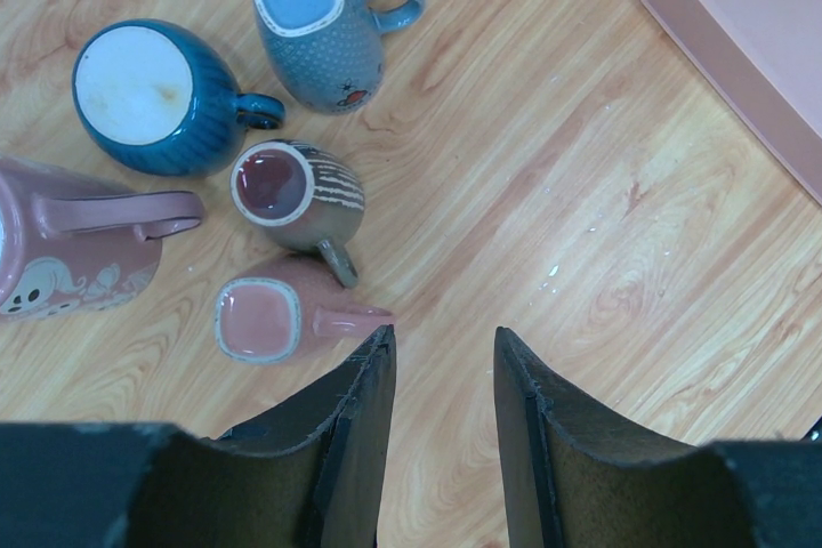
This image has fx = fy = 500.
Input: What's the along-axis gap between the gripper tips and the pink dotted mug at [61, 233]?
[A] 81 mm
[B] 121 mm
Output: A
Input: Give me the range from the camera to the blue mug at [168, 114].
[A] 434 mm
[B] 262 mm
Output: B
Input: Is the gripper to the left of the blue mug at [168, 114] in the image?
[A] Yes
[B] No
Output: B
